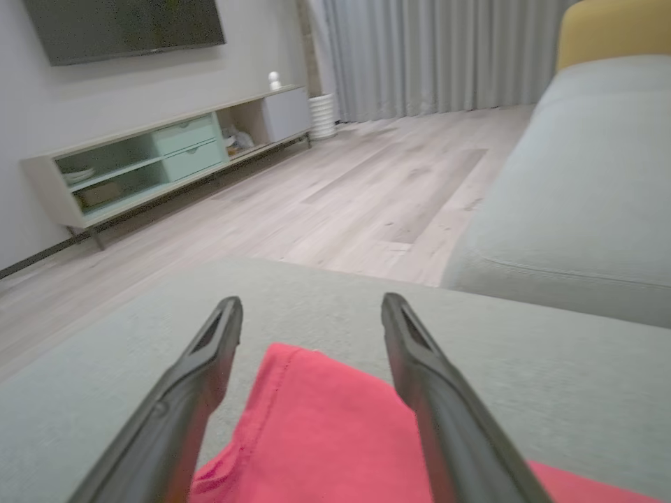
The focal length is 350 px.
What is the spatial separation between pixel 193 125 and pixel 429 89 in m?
2.305

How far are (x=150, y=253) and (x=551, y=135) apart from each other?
157.9 centimetres

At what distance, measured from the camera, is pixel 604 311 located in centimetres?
39.3

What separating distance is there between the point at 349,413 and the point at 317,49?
12.290 feet

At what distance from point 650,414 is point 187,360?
0.832 feet

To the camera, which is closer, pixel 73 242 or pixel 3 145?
pixel 3 145

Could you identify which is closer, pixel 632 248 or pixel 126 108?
pixel 632 248

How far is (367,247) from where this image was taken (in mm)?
1268

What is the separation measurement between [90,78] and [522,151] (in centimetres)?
220.1

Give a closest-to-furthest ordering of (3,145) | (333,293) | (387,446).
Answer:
(387,446)
(333,293)
(3,145)

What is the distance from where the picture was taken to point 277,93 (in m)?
2.620

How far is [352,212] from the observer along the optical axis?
1598mm

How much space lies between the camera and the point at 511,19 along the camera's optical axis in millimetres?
2897

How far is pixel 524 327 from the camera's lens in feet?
0.928

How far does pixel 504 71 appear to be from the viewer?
3073 mm

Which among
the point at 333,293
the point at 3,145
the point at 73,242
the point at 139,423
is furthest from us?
the point at 73,242

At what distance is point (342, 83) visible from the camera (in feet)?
12.414

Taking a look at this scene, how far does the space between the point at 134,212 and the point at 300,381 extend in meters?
2.397

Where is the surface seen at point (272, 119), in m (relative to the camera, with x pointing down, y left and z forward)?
(-0.973, 0.466, 2.614)

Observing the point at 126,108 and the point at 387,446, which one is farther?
the point at 126,108

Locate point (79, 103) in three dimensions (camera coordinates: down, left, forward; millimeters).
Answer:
(-823, 1408, 1830)

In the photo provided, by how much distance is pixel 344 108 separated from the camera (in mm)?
3884

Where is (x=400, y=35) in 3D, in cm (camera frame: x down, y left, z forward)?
(-195.6, -58.5, 332.2)
